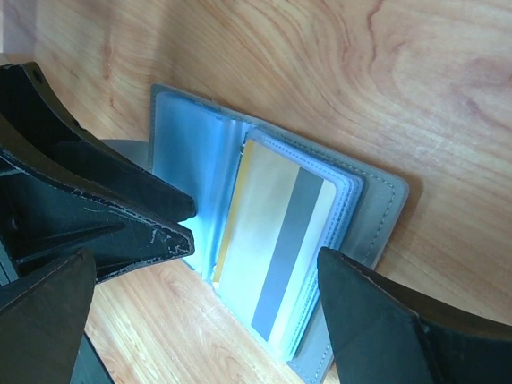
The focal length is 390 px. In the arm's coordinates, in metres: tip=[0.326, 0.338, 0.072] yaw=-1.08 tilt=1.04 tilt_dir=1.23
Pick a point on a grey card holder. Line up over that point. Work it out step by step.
Grey card holder: at (200, 132)
Where the gripper would land: (262, 238)
Gap right in the picture ≈ -0.045 m
Gap up in the picture ≈ 0.049 m
Picture right, in the arm's axes = (cos(yaw), sin(yaw)) = (cos(-1.08), sin(-1.08)) = (0.471, -0.882)
Picture up, in the arm's axes = (-sin(yaw), cos(yaw)) = (0.882, 0.471)
Move = gap right × picture right + gap up × picture up = -0.045 × (0.471, -0.882) + 0.049 × (0.882, 0.471) = (0.022, 0.063) m
Goal = tip + move = (0.326, 0.338) + (0.022, 0.063) = (0.348, 0.401) m
Length of the move = √(0.022² + 0.063²) = 0.067 m
Lined up before the move (within 0.02 m)? 0.067 ≥ 0.02, so no
